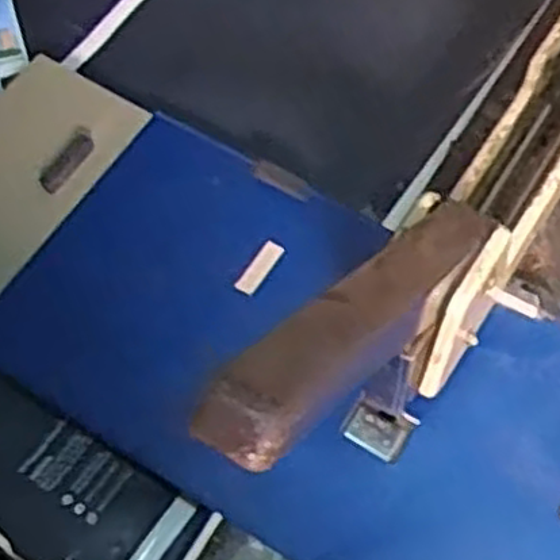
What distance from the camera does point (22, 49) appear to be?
73.9 centimetres

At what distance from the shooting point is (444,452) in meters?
0.54

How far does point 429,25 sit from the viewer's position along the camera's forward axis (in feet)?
2.33

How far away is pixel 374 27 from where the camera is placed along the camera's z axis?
72.0cm

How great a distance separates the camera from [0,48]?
732 millimetres

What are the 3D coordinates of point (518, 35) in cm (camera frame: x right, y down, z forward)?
(17.9, -18.3, 69.8)

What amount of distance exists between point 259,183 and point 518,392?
0.22 meters

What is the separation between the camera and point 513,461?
531mm

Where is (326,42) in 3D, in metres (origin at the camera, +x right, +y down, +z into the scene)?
(0.036, -0.185, 0.721)

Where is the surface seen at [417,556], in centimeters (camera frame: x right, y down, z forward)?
(7.6, 15.3, 51.8)

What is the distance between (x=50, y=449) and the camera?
1.892 feet

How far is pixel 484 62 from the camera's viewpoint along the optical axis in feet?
2.29

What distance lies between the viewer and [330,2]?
752 mm
